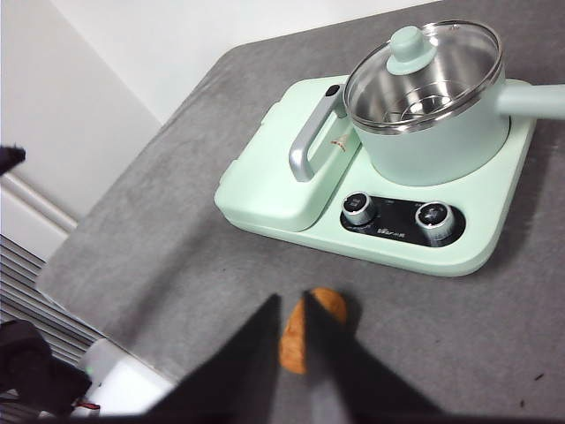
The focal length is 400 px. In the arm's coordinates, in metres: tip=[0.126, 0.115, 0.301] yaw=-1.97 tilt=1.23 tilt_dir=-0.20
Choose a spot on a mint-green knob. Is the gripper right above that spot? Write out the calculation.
Mint-green knob: at (412, 50)
Where the gripper would land: below the image
Gap right in the image: about 0.078 m
Gap up in the image: about 0.306 m
Image right, in the arm's axes = (cos(yaw), sin(yaw)) = (cos(-1.97), sin(-1.97)) = (-0.389, -0.921)
Image up, in the arm's axes = (-sin(yaw), cos(yaw)) = (0.921, -0.389)
Move = gap right * image right + gap up * image up = 0.078 * (-0.389, -0.921) + 0.306 * (0.921, -0.389) = (0.251, -0.191) m
New position = tip + move = (0.126, 0.115) + (0.251, -0.191) = (0.377, -0.076) m
Distance to move = sqrt(0.251^2 + (-0.191)^2) = 0.315 m
Lined up (within 0.02 m)? 0.315 >= 0.02, so no
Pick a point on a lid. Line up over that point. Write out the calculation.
Lid: at (430, 72)
Where the gripper would land: below the image
Gap right in the image: about 0.088 m
Gap up in the image: about 0.316 m
Image right, in the arm's axes = (cos(yaw), sin(yaw)) = (cos(-1.97), sin(-1.97)) = (-0.389, -0.921)
Image up, in the arm's axes = (-sin(yaw), cos(yaw)) = (0.921, -0.389)
Move = gap right * image right + gap up * image up = 0.088 * (-0.389, -0.921) + 0.316 * (0.921, -0.389) = (0.257, -0.204) m
New position = tip + move = (0.126, 0.115) + (0.257, -0.204) = (0.383, -0.089) m
Distance to move = sqrt(0.257^2 + (-0.204)^2) = 0.328 m
Lined up before moving (within 0.02 m)? 0.328 >= 0.02, so no
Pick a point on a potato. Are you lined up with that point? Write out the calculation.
Potato: at (291, 346)
Where the gripper would land: below the image
Gap right in the image: about -0.124 m
Gap up in the image: about 0.124 m
Image right, in the arm's axes = (cos(yaw), sin(yaw)) = (cos(-1.97), sin(-1.97)) = (-0.389, -0.921)
Image up, in the arm's axes = (-sin(yaw), cos(yaw)) = (0.921, -0.389)
Move = gap right * image right + gap up * image up = -0.124 * (-0.389, -0.921) + 0.124 * (0.921, -0.389) = (0.162, 0.066) m
New position = tip + move = (0.126, 0.115) + (0.162, 0.066) = (0.288, 0.181) m
Distance to move = sqrt(0.162^2 + 0.066^2) = 0.175 m
Lined up (within 0.02 m)? 0.175 >= 0.02, so no
